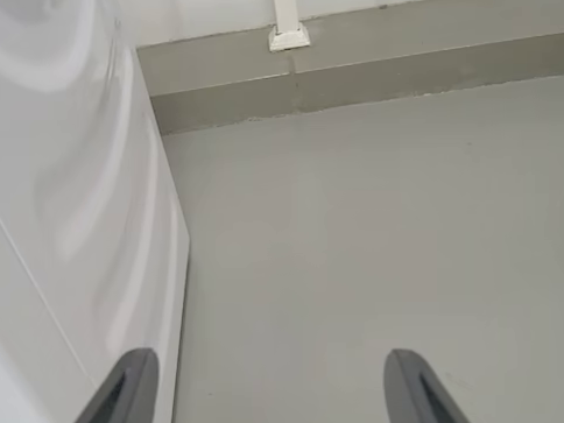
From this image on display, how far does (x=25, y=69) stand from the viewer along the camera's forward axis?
1.048 feet

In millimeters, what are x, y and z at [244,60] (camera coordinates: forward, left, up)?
(987, 64, 253)

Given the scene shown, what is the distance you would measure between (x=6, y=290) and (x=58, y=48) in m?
0.18

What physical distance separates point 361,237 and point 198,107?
39.7 cm

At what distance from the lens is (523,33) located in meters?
0.93

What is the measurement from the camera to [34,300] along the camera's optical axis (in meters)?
0.29

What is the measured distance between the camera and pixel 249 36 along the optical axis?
3.446 ft

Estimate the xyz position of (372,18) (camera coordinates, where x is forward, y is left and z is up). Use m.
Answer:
(1.065, -0.160, 0.342)

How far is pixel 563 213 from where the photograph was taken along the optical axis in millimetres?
679

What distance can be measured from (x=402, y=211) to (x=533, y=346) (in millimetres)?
242

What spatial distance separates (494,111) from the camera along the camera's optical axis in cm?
87.8

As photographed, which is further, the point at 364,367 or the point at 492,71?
the point at 492,71

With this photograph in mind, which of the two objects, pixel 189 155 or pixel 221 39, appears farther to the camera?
pixel 221 39

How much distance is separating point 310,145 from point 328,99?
0.11m

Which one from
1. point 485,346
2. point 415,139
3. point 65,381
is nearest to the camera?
point 65,381

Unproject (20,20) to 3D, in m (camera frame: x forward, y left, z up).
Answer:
(0.323, 0.147, 0.107)

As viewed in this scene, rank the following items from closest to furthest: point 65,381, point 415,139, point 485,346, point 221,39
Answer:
1. point 65,381
2. point 485,346
3. point 415,139
4. point 221,39

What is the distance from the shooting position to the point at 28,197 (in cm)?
29.8

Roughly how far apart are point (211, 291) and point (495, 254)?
32.2cm

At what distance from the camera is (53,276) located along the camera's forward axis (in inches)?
12.40

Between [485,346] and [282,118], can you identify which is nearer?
[485,346]

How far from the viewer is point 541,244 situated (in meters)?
0.65

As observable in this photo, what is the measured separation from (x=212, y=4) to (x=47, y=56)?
0.73 m
